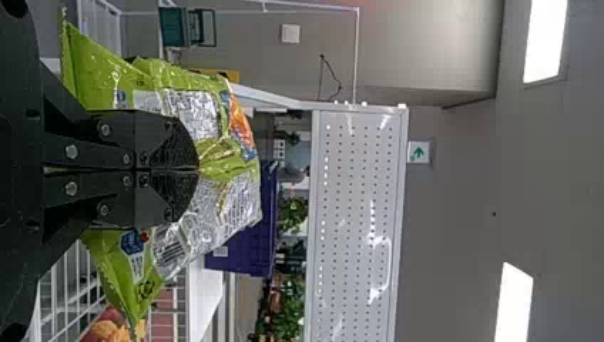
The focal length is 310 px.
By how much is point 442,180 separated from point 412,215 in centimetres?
81.6

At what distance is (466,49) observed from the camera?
2.205m

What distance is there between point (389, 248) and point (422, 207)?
3.034m

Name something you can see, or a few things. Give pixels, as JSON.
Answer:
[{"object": "green snack bag", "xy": [214, 207]}]

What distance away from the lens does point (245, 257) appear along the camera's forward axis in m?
1.482

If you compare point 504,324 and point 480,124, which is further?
point 480,124

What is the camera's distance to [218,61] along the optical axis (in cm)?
222.6

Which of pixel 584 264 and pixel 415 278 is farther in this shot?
pixel 415 278

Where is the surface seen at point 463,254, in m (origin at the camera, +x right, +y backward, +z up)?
(1.358, -2.577, -0.712)

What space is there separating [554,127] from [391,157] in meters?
1.674

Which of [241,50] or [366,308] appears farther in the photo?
[241,50]

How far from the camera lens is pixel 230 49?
2.210 meters

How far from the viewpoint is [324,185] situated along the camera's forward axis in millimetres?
622

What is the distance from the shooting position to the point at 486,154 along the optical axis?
2336 mm

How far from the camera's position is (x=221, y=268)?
1.495m

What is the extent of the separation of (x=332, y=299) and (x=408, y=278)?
347.5 cm

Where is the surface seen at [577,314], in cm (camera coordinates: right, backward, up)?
(137.9, -153.3, -72.4)

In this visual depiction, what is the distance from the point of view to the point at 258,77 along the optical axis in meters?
2.239
